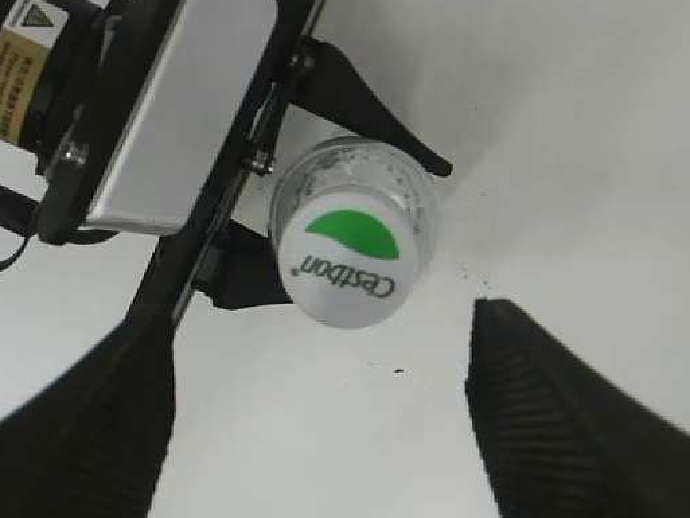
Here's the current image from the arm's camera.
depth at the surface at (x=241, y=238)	25.2 centimetres
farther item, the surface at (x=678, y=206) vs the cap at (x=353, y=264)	the surface at (x=678, y=206)
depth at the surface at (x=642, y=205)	31.4 centimetres
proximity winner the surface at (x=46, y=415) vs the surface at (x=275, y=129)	the surface at (x=46, y=415)
